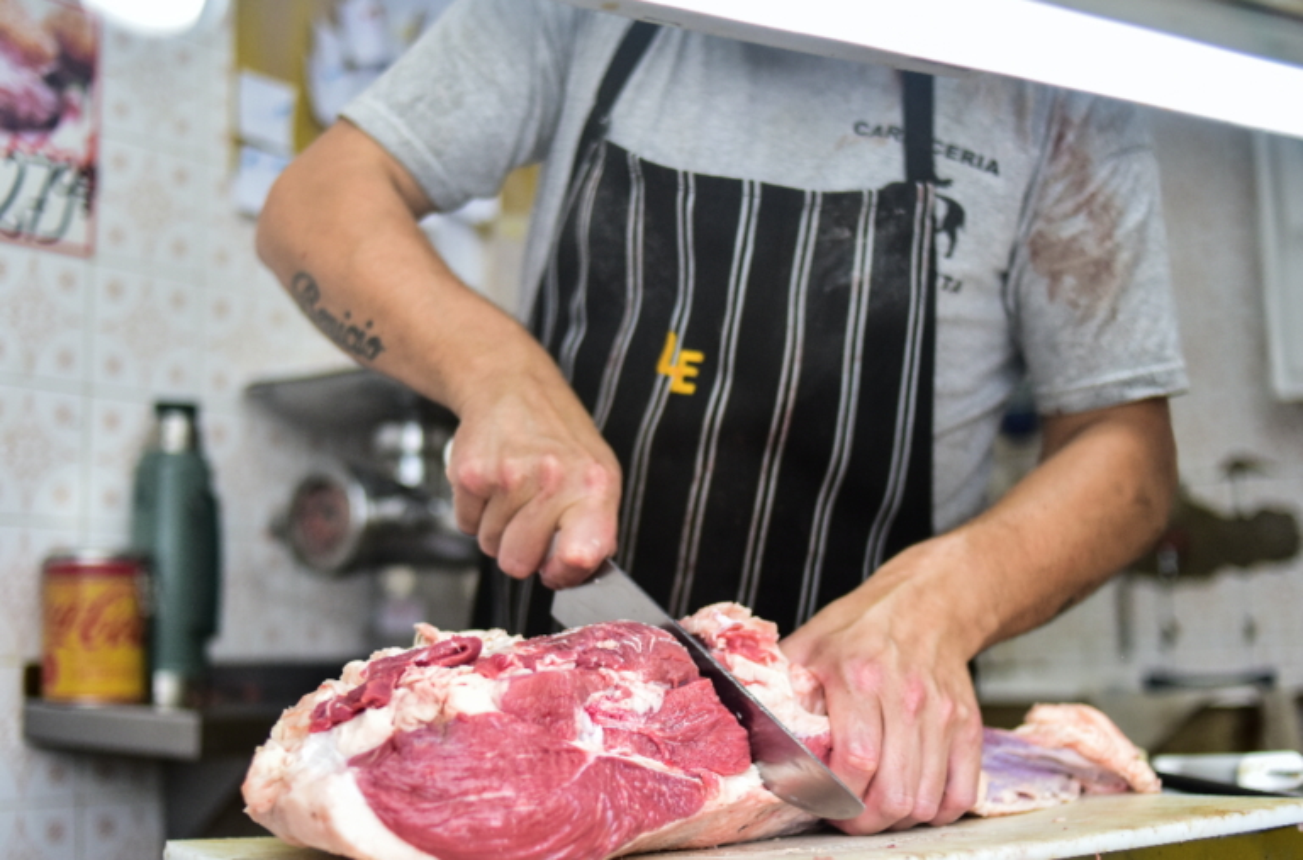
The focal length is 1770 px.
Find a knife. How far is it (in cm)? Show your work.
Position in the image: (732, 692)
Edges: (586, 580), (857, 815)
Apparent span = sqrt((857 - 586)**2 + (815 - 580)**2) = 359 px
Actual span ~ 22.5 cm
Distance = focal length * actual span / apparent span = 1770 * 22.5 / 359 = 110.9 cm
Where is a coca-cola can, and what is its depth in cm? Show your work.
Position in the image: (94, 626)
Edges: (94, 550), (94, 703)
Apparent span = 703 - 550 = 153 px
Actual span ~ 15.9 cm
Distance = focal length * actual span / apparent span = 1770 * 15.9 / 153 = 183.9 cm
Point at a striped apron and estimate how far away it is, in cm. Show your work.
Position in the image: (745, 370)
Edges: (648, 24), (760, 614)
Apparent span = sqrt((760 - 648)**2 + (614 - 24)**2) = 601 px
Actual span ~ 47.0 cm
Distance = focal length * actual span / apparent span = 1770 * 47.0 / 601 = 138.4 cm
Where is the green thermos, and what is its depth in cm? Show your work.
Position in the image: (178, 552)
Edges: (172, 402), (182, 704)
Apparent span = sqrt((182 - 172)**2 + (704 - 402)**2) = 302 px
Actual span ~ 33.1 cm
Distance = focal length * actual span / apparent span = 1770 * 33.1 / 302 = 194.0 cm
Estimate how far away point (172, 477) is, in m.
1.94
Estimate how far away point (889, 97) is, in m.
1.40
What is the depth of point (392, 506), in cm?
209.8
